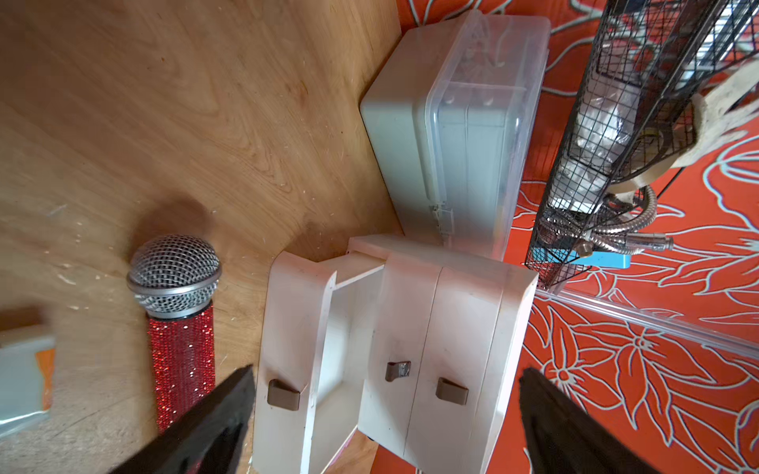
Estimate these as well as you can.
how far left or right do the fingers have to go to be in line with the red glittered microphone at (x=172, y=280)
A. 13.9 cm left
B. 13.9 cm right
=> A. 13.9 cm left
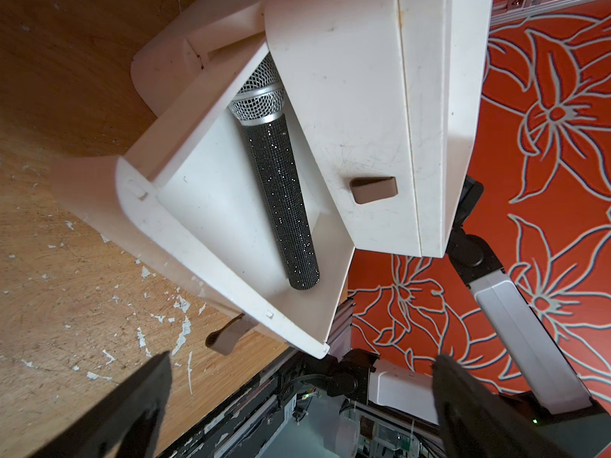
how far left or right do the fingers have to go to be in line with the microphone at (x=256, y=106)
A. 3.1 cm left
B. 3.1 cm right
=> A. 3.1 cm left
